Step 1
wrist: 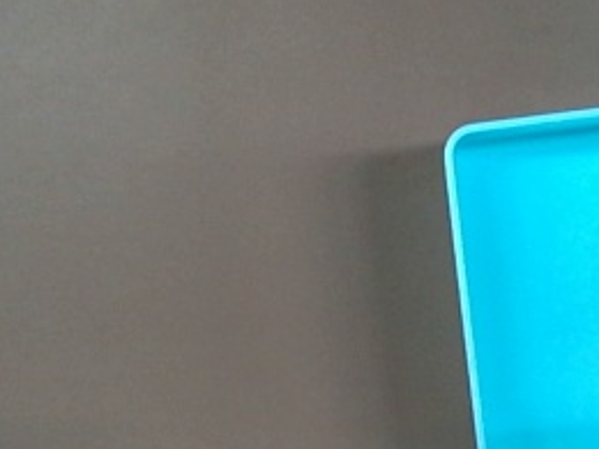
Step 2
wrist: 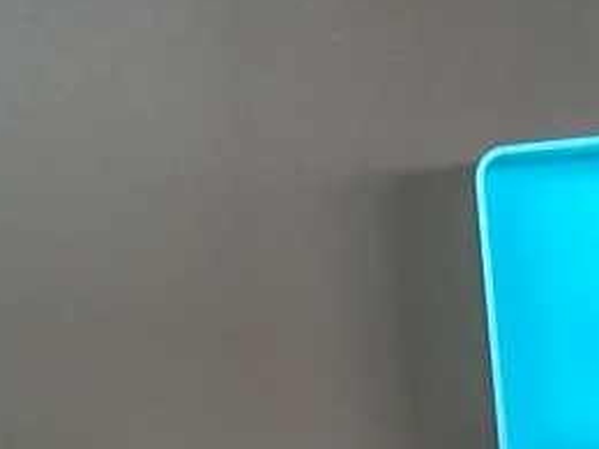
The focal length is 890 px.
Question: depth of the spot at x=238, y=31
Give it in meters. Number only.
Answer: 0.531

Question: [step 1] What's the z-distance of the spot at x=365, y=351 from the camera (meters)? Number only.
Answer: 0.538

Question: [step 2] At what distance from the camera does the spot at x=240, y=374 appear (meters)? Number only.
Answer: 0.545

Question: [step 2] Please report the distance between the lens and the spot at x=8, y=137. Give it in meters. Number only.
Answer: 0.550

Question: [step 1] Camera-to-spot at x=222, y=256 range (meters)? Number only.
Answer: 0.542

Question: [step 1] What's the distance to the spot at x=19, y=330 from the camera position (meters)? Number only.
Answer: 0.559

